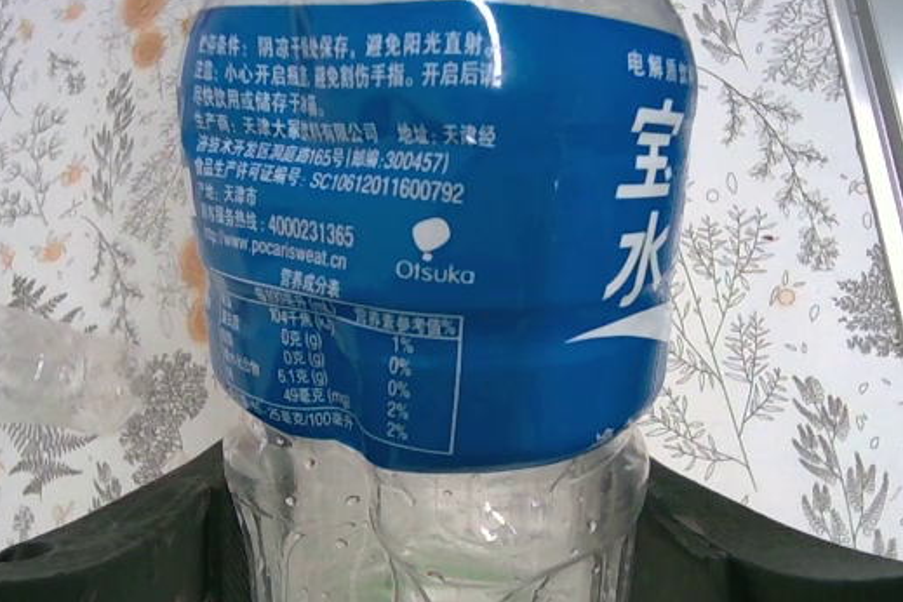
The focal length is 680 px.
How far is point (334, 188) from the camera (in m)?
0.066
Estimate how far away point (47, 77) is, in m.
0.516
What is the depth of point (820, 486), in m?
0.308
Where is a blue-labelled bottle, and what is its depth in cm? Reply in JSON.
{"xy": [439, 112], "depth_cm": 6.1}
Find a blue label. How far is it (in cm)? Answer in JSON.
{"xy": [439, 183], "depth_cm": 6.3}
